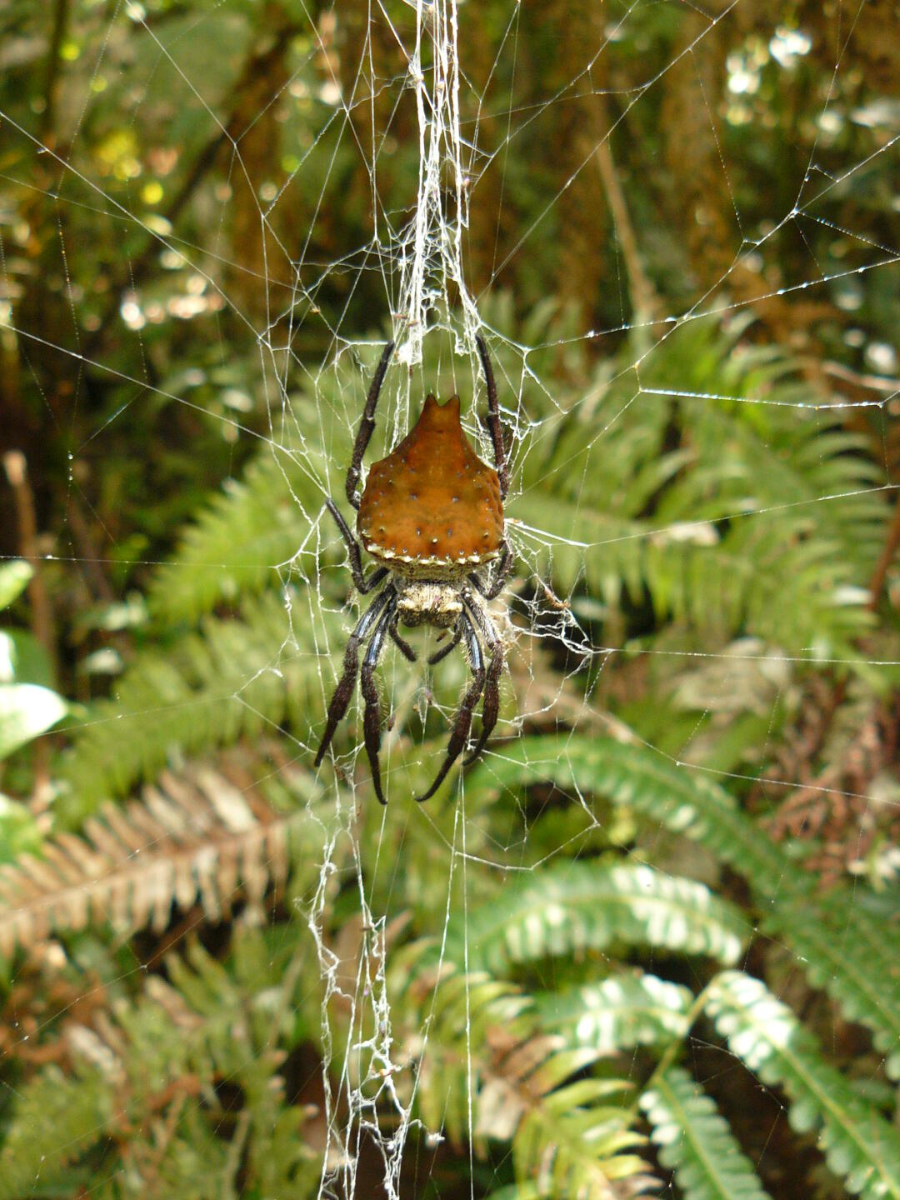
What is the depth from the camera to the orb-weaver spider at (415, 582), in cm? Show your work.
Edges: (393, 344), (374, 789)
Real span across the view ≈ 5.0 cm
Span in the image = sqrt((393 - 374)^2 + (789 - 344)^2) = 445 px
Focal length ≈ 1250 px
Depth = focal length * real span / span in the image = 1250 * 5.0 / 445 = 14.0 cm
